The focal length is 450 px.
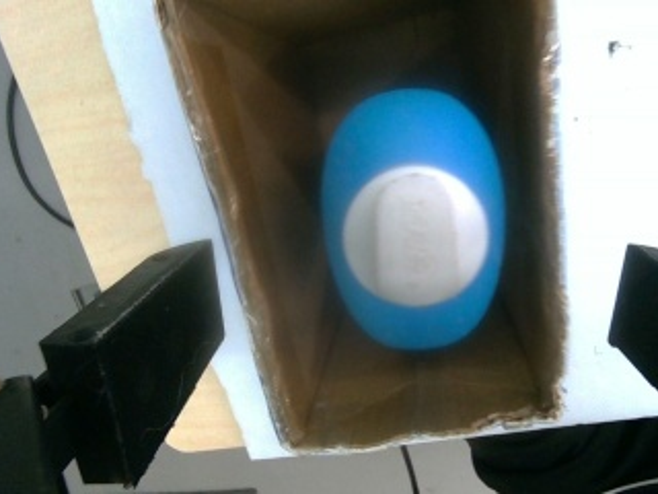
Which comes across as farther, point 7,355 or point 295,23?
point 7,355

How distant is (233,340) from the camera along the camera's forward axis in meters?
0.343

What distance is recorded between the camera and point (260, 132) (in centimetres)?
17.0

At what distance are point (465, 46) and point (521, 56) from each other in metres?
0.117

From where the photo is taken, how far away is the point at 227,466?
1215 millimetres

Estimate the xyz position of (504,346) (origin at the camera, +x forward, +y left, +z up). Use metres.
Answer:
(0.170, -0.069, -0.039)

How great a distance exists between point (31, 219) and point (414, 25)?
114.9 cm

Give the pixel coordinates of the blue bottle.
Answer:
(412, 235)

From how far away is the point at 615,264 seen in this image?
27.3 centimetres

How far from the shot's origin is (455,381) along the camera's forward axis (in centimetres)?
16.4

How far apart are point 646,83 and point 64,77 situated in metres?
0.375

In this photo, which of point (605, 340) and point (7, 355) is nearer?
point (605, 340)

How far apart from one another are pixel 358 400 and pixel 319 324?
0.142 ft

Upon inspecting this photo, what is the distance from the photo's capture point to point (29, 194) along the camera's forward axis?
1.100 metres

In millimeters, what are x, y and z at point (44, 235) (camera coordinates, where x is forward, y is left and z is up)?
(1127, 680, 27)

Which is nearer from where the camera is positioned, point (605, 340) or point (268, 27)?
point (268, 27)

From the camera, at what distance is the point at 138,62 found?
0.967 feet

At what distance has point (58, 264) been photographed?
3.748 ft
